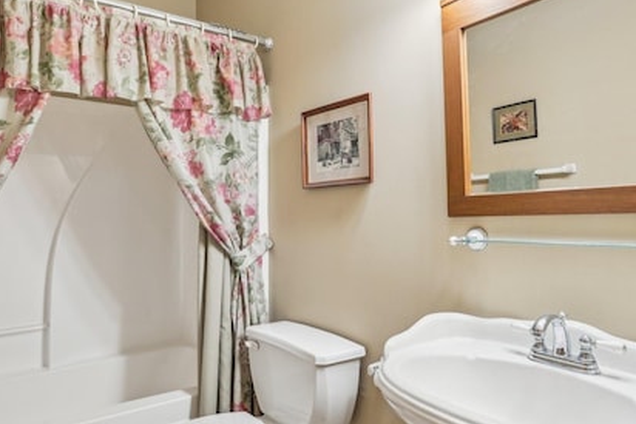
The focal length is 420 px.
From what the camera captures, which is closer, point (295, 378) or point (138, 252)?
point (295, 378)

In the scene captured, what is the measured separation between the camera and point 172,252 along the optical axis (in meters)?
2.56

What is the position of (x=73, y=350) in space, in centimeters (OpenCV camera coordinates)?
(-133, 75, 219)

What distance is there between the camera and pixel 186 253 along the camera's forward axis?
2589 mm

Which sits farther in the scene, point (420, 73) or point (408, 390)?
point (420, 73)

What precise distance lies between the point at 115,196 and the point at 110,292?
1.81ft

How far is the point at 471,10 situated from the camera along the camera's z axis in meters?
1.24

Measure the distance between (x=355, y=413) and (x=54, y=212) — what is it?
1827 millimetres

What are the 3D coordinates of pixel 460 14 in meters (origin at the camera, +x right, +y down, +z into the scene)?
(0.41, -0.58, 1.27)

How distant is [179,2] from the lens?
255 centimetres

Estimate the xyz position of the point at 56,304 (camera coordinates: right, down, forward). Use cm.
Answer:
(-140, 49, 215)

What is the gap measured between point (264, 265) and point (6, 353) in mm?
1378

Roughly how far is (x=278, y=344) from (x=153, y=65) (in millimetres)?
1229

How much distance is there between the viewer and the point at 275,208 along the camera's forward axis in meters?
2.01

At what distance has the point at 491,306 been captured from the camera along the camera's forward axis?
1.23 m

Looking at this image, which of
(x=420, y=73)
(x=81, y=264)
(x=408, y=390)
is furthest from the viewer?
(x=81, y=264)

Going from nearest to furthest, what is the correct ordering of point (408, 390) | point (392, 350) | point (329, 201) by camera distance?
point (408, 390) < point (392, 350) < point (329, 201)

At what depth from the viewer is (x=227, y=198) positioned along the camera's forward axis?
74.2 inches

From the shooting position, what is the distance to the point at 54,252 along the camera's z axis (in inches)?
85.1

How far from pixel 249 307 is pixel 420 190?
95 cm

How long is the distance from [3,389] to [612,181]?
99.6 inches

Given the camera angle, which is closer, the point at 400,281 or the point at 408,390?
the point at 408,390

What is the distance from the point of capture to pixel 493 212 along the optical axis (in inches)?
47.4
